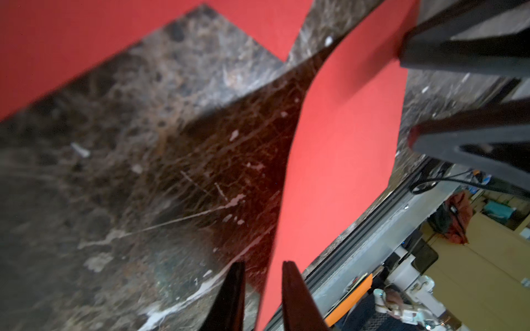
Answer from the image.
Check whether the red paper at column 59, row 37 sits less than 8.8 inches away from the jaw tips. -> Yep.
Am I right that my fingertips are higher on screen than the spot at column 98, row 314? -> Yep.
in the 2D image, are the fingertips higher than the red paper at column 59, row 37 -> Nope.
